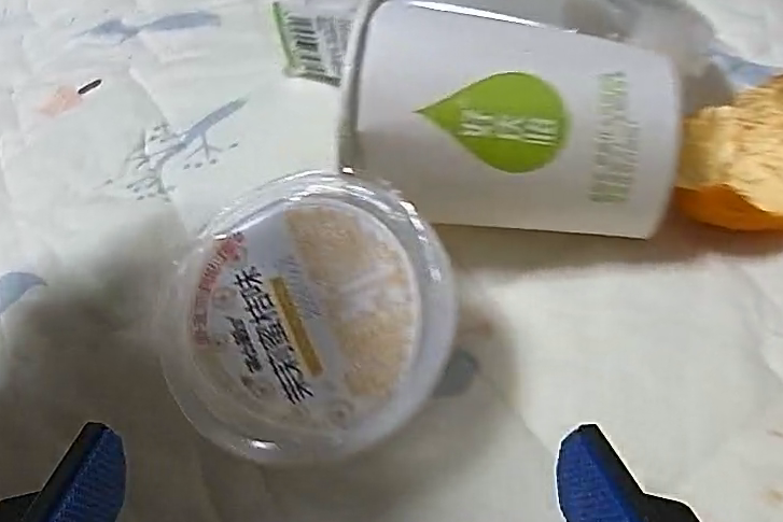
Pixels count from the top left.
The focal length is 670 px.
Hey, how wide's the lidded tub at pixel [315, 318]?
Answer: 7.0 centimetres, roughly.
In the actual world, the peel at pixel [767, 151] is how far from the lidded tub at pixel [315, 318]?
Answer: Just about 14.7 centimetres.
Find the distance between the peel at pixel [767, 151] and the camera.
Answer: It's 17.4 centimetres away.
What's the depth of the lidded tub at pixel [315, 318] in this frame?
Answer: Roughly 15.4 centimetres.
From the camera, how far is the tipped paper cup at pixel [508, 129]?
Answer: Maybe 14.9 centimetres.
